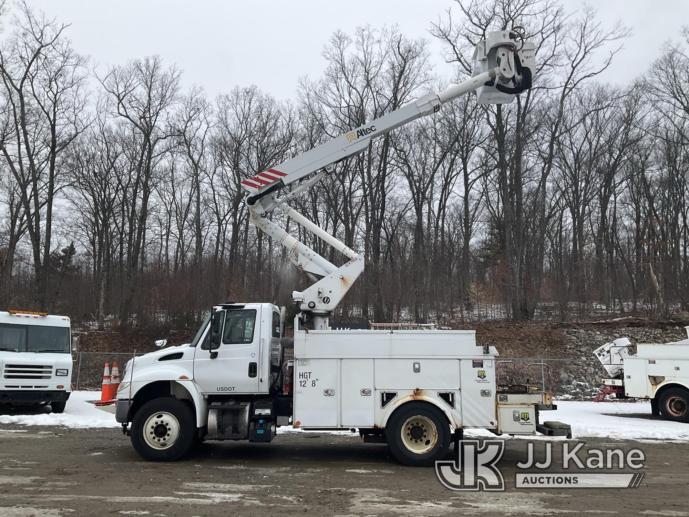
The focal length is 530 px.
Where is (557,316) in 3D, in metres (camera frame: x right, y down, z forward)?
(12.06, 3.30, 30.05)

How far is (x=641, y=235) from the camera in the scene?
123 feet

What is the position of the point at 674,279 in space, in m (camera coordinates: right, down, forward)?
(18.70, 1.20, 30.14)

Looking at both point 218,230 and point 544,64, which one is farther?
point 218,230

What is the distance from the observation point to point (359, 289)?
90.9 ft

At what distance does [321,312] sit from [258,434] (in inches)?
94.0

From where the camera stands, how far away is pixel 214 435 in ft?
29.7

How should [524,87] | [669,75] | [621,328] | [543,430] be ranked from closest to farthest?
[543,430] < [524,87] < [621,328] < [669,75]

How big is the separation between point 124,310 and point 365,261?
13.8 meters

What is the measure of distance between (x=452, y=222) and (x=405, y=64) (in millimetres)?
15909

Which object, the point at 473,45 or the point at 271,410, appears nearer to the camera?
the point at 271,410

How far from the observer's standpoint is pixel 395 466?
29.3ft

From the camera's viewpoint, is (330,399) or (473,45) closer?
(330,399)

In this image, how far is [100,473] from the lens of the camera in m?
8.16

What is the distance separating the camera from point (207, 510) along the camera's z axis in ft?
20.9

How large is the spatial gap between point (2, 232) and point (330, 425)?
4312 centimetres

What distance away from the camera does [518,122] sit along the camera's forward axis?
27.5 metres

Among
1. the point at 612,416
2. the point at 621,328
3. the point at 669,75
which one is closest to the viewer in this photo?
the point at 612,416

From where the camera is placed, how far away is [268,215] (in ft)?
37.1

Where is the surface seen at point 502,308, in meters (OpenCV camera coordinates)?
(9.08, 2.89, 30.64)

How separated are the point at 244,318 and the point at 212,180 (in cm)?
2852

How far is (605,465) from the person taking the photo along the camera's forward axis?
9.03 metres

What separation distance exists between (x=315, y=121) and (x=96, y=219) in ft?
55.9
